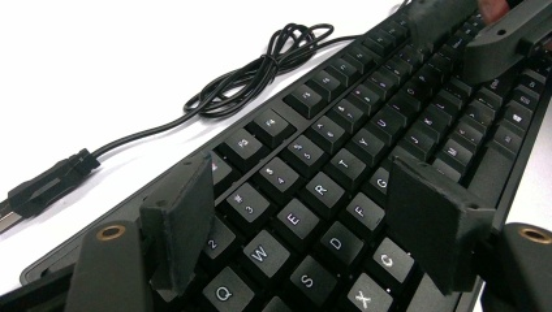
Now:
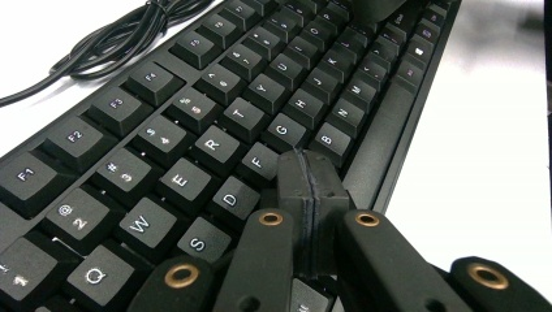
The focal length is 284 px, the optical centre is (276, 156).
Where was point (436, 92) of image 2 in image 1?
[533, 160]
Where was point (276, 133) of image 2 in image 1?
[377, 186]
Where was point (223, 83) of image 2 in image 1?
[330, 134]
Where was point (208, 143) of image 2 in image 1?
[317, 188]
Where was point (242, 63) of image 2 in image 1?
[346, 116]
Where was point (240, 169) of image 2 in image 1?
[344, 216]
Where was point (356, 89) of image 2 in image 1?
[452, 150]
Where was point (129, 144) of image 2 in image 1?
[251, 180]
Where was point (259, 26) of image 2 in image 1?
[360, 84]
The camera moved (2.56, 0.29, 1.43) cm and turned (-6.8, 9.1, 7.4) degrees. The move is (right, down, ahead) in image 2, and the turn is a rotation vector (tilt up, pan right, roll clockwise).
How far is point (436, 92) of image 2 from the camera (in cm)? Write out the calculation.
Match in image 1: (533, 160)
Lens distortion: small
Without the rotation = (533, 160) rotated by (6.8, -9.1, -7.4) degrees = (460, 101)
Shift in x = 460 − 436 = 24 px
Pixels from centre = 460 − 276 = 184 px
Depth = (focal length × move right − pixels from centre × move ahead) ÷ shift = (284 × 2.56 − 184 × 1.43) ÷ 24 = (727.04 − 263.12) ÷ 24 = 463.92 ÷ 24 = 19.3 cm
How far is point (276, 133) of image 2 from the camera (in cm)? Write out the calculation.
Match in image 1: (377, 186)
Lens distortion: small
Without the rotation = (377, 186) rotated by (6.8, -9.1, -7.4) degrees = (329, 142)
Shift in x = 329 − 276 = 53 px
Pixels from centre = 329 − 276 = 53 px
Depth = (focal length × move right − pixels from centre × move ahead) ÷ shift = (284 × 2.56 − 53 × 1.43) ÷ 53 = (727.04 − 75.79) ÷ 53 = 651.25 ÷ 53 = 12.3 cm
